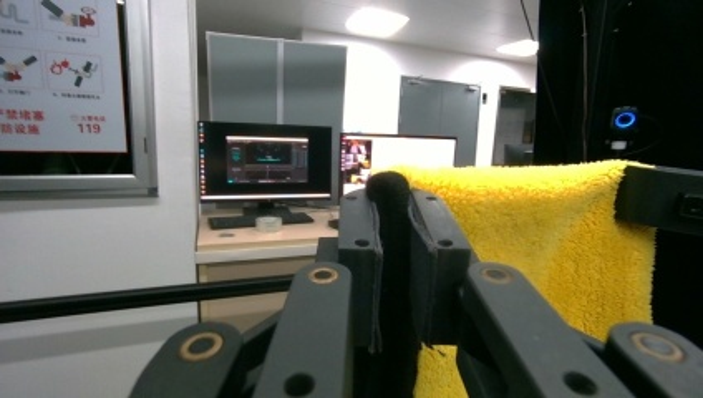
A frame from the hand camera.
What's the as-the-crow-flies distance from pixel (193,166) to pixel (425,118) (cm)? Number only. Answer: 442.4
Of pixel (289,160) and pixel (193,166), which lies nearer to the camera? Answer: pixel (193,166)
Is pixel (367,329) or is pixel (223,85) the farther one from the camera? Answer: pixel (223,85)
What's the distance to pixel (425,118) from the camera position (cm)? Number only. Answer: 516.6
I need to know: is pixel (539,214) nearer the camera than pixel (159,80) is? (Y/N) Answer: Y
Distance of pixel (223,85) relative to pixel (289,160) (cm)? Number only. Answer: 50.1
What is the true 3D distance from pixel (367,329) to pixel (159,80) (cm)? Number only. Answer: 122.2
